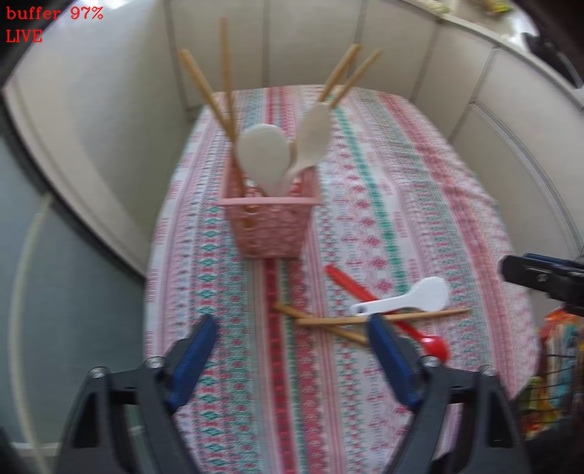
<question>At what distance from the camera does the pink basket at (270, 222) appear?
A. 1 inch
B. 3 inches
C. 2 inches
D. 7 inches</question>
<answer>D. 7 inches</answer>
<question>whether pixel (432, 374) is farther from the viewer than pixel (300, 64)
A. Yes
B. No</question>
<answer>B. No</answer>
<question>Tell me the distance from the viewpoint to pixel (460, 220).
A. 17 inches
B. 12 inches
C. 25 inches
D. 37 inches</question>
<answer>B. 12 inches</answer>
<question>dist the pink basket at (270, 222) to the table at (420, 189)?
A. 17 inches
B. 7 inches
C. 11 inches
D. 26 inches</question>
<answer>C. 11 inches</answer>
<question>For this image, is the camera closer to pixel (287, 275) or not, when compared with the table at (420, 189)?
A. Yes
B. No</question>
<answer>A. Yes</answer>
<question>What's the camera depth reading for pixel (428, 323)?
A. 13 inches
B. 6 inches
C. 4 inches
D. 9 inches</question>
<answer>D. 9 inches</answer>
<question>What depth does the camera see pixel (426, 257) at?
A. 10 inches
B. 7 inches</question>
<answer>A. 10 inches</answer>
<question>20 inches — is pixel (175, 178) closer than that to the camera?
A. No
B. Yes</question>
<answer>B. Yes</answer>
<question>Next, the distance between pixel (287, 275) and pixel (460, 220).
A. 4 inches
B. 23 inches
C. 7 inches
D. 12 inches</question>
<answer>D. 12 inches</answer>
